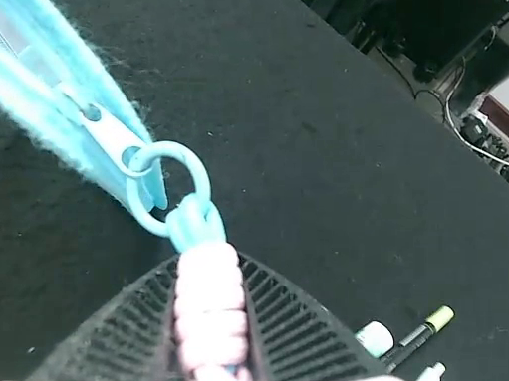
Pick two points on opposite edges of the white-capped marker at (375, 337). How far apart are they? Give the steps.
Physical span: about 2.2 cm
Edges: (365, 325), (386, 351)
Span in pixels = sqrt((386 - 365)^2 + (351 - 325)^2) = 33 px
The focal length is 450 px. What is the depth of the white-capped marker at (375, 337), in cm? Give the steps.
Distance from the camera = focal length * physical span / span in pixels = 450 * 2.2 / 33 = 30.0 cm
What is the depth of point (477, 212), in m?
0.40
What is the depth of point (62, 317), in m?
0.27
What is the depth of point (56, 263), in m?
0.28
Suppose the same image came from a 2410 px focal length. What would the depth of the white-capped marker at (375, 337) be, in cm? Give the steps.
Distance from the camera = focal length * physical span / span in pixels = 2410 * 2.2 / 33 = 160.7 cm
